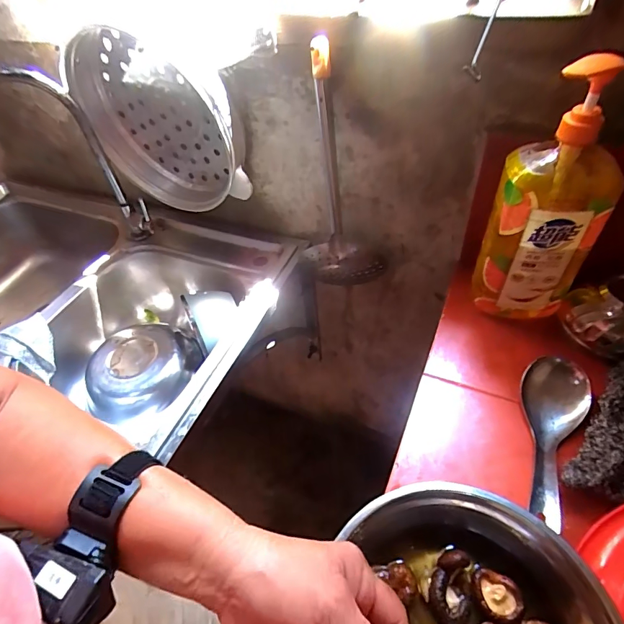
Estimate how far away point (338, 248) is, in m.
0.552
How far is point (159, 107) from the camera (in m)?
0.615
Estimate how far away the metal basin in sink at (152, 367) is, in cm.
71.3
